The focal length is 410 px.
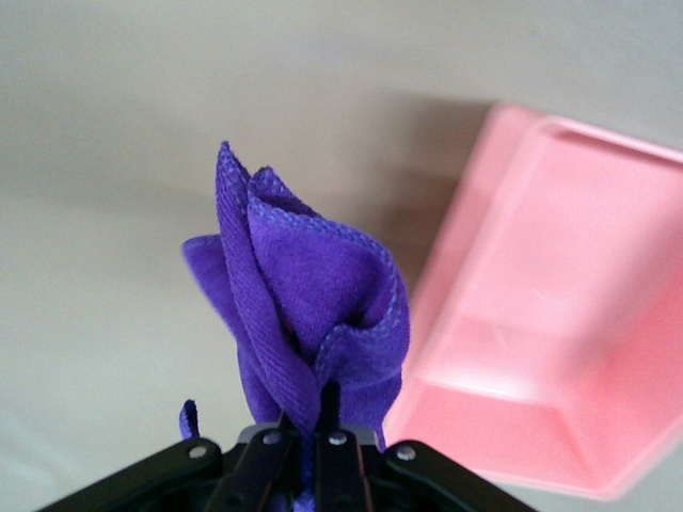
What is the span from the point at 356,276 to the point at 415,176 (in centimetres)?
18.5

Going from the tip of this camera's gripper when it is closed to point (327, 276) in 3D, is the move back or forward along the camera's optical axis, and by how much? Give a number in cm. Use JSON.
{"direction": "forward", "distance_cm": 2.0}

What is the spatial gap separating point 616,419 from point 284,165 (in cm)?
41.4

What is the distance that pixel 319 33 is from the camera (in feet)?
0.960

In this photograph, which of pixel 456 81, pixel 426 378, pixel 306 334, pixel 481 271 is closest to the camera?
pixel 306 334

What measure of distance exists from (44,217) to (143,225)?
89 mm

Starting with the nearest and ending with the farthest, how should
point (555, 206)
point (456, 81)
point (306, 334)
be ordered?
point (306, 334)
point (456, 81)
point (555, 206)

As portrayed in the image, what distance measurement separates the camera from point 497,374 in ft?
1.518

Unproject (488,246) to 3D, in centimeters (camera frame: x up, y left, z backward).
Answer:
(1.0, -13.2, -37.8)

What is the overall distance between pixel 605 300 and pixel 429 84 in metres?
0.278

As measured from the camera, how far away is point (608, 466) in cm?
41.5

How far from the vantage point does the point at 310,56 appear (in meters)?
0.300

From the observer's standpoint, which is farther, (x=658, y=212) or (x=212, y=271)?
(x=658, y=212)

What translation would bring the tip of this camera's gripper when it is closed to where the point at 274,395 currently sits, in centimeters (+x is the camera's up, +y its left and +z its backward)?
(0.8, 1.5, 0.8)

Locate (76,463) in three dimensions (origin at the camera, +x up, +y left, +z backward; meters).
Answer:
(-0.284, 0.370, -0.565)

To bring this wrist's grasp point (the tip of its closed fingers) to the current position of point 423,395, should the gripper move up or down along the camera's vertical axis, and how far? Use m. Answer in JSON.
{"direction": "down", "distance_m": 0.092}

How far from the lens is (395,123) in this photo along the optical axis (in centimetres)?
32.5

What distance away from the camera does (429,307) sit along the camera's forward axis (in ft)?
1.185

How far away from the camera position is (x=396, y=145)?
33.4 cm

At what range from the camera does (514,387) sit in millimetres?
473

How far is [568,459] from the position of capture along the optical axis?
0.433 m

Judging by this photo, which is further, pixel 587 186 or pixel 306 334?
pixel 587 186

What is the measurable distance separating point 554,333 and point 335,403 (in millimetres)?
365

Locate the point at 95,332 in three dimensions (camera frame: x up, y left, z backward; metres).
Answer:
(-0.080, 0.268, -0.441)

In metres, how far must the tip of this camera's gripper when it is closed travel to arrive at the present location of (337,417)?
0.032

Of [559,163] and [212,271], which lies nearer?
[212,271]

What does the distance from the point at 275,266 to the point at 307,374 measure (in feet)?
0.158
